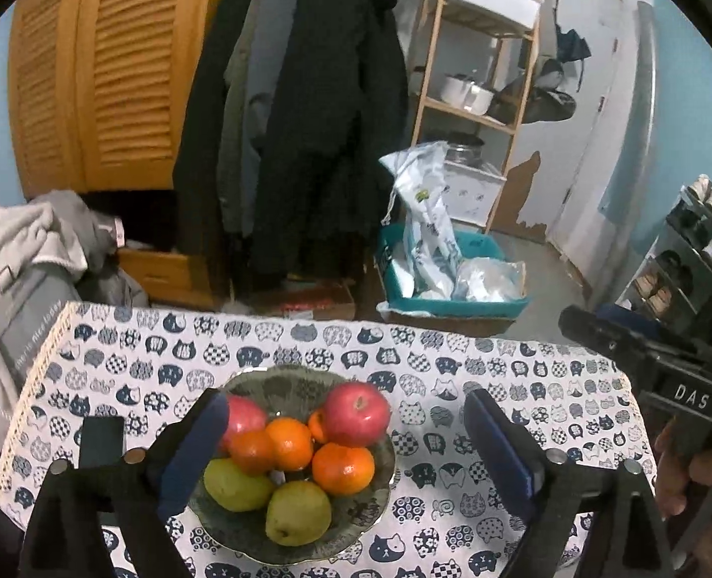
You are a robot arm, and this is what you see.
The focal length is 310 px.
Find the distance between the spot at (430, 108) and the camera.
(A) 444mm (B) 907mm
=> B
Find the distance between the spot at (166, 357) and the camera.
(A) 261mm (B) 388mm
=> B
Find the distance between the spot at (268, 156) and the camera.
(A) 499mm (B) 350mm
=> A
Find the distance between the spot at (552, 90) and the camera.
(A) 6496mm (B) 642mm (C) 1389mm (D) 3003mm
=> B
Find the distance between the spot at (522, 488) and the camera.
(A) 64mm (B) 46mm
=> A
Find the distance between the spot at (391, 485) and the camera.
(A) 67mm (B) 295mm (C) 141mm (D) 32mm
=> B
